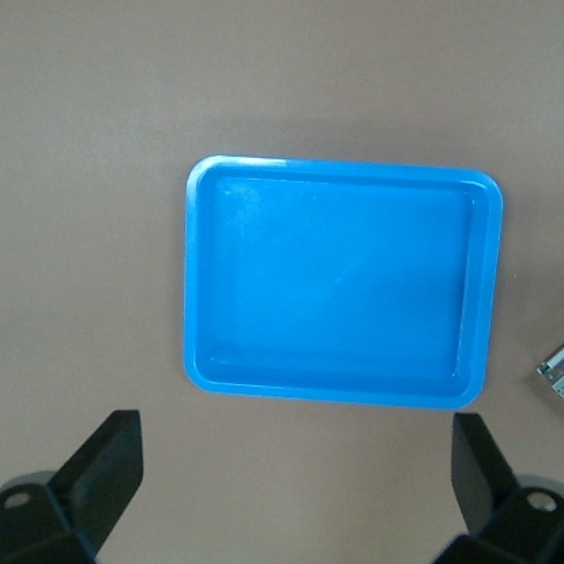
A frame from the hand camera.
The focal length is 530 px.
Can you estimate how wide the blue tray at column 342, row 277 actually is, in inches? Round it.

Around 13in across.

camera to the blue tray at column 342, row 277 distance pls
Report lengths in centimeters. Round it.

Maybe 60cm.

